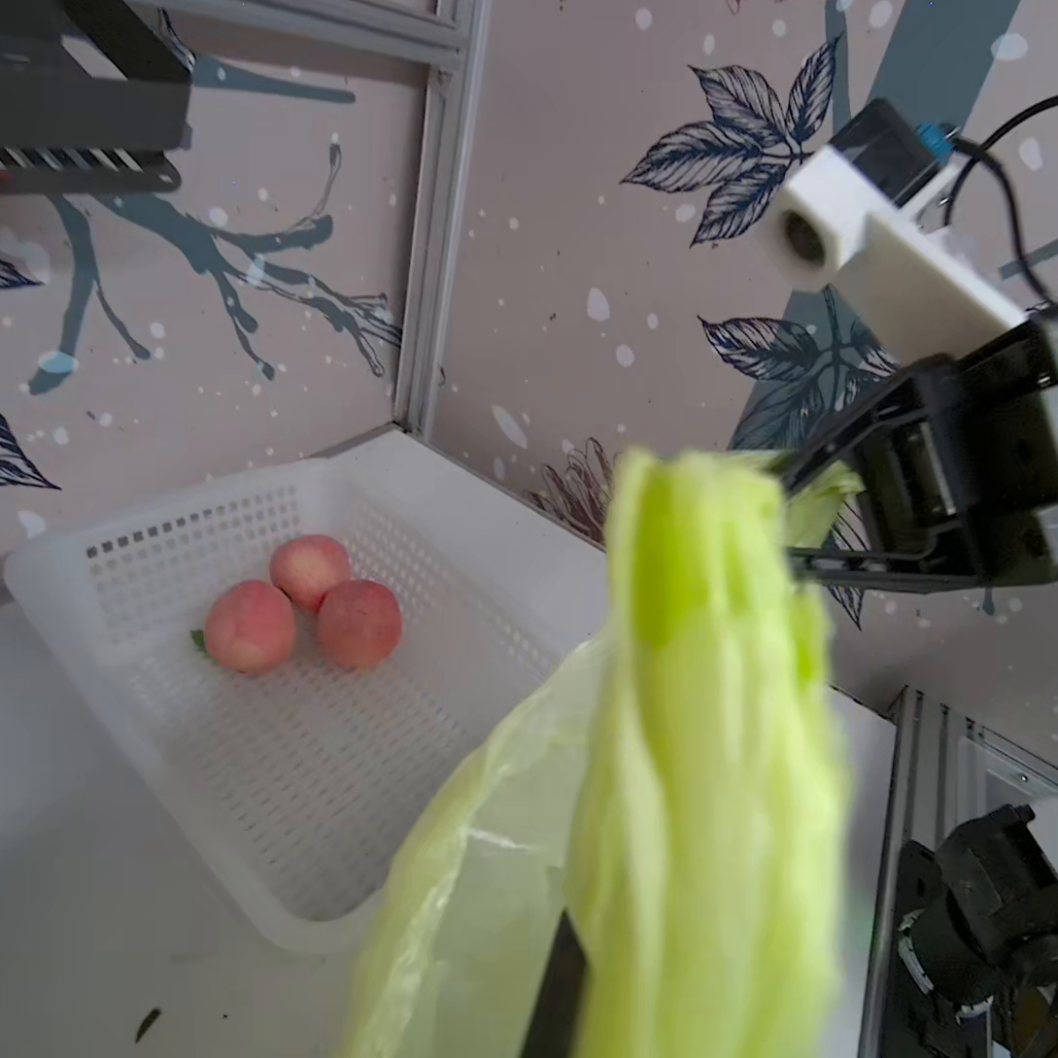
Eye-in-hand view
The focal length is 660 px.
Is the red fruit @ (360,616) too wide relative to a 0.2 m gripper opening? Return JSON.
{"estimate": false}
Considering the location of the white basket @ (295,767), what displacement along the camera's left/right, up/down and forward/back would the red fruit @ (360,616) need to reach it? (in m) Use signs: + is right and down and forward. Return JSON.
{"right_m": -0.032, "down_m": 0.100, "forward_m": -0.047}
